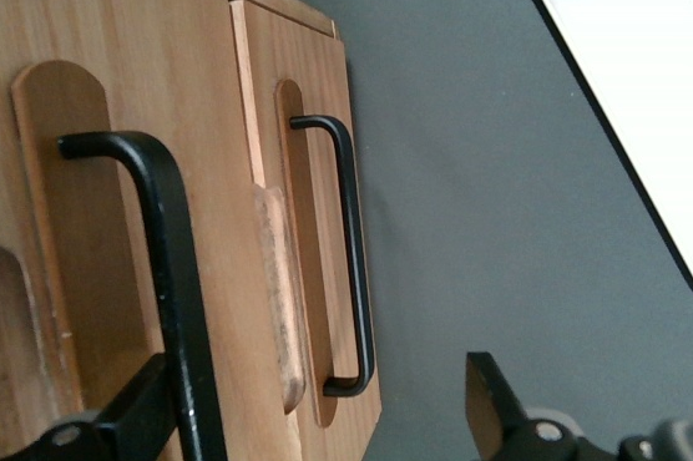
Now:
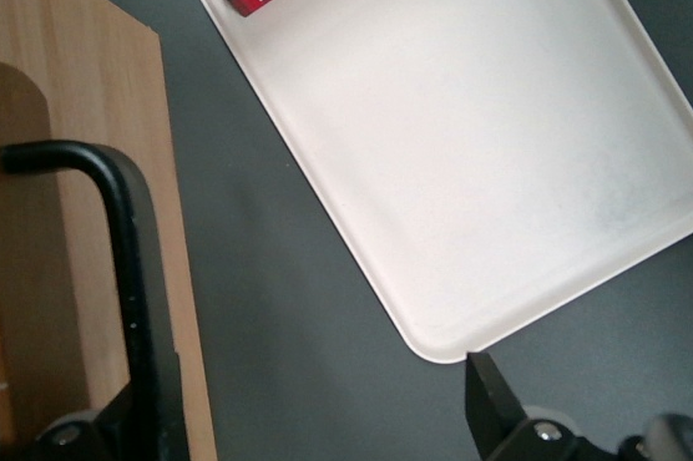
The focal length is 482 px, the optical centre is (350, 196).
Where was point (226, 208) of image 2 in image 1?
[496, 140]
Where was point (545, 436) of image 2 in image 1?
on the gripper
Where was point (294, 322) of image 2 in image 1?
[564, 264]
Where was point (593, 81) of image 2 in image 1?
out of view
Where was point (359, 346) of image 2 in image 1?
[638, 297]
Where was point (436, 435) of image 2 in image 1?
out of view
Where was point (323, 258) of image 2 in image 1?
[606, 199]
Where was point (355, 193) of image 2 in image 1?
[656, 128]
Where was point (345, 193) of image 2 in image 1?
[643, 127]
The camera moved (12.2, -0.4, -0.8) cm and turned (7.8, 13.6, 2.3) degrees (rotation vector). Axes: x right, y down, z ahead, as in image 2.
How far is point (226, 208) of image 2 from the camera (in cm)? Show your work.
Match in image 1: (496, 140)
Lens distortion: small
Corrected for the turn = (496, 140) rotated by (-7.8, -13.6, -2.3) degrees = (376, 204)
Shift in x = 376 - 226 = 150 px
Pixels from centre = 376 - 350 = 26 px
Depth = (focal length * move right - pixels from centre * move ahead) / shift = (482 * 12.2 - 26 * (-0.8)) / 150 = (5880.4 - (-20.8)) / 150 = 5901.2 / 150 = 39.3 cm
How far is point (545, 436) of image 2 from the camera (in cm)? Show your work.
Match in image 1: it moves with the camera, so can't triangulate
Depth ~ 9.3 cm
